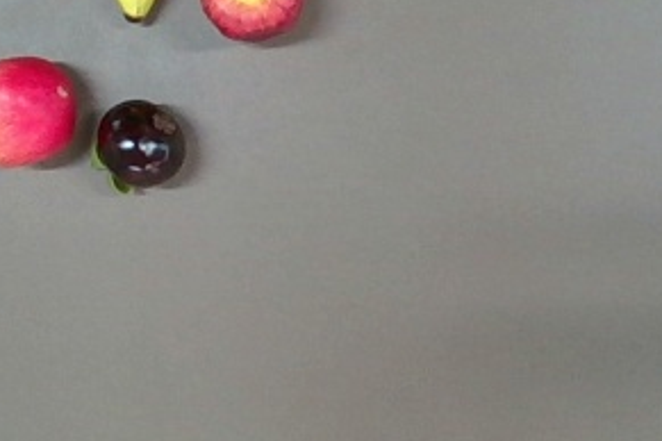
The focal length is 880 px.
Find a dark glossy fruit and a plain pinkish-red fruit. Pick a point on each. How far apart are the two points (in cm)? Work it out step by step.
Dark glossy fruit: pixel (137, 139), depth ≈ 59.0 cm
Plain pinkish-red fruit: pixel (17, 107), depth ≈ 57.8 cm
Offset across the image ≈ 8.0 cm
Depth offset = 59.0 - 57.8 = 1.2 cm
Distance = sqrt(offset across the image^2 + depth offset^2) = sqrt(8.0^2 + 1.2^2) = 8.1 cm
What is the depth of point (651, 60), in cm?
62.4
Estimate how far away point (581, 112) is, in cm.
62.9
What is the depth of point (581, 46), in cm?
62.5
